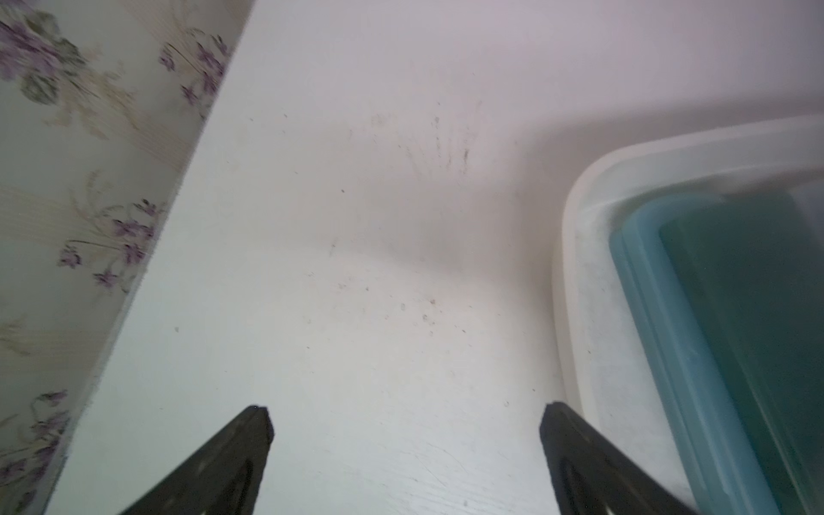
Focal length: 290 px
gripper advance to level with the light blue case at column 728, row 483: 1.5 inches
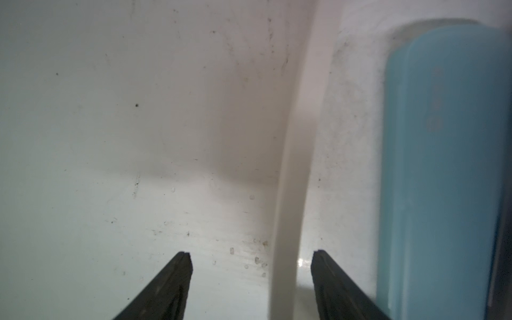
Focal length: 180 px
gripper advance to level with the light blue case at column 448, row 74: 2.5 inches
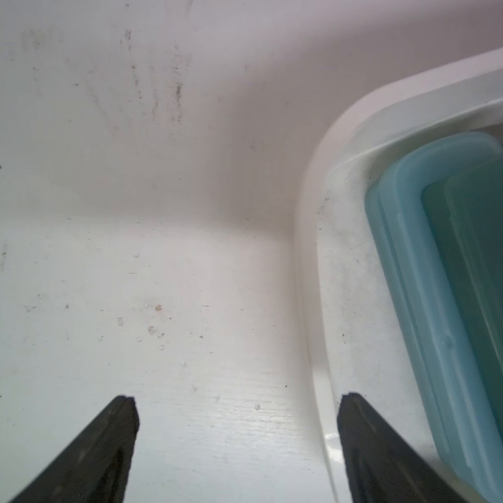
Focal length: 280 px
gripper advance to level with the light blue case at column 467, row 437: 1.7 inches
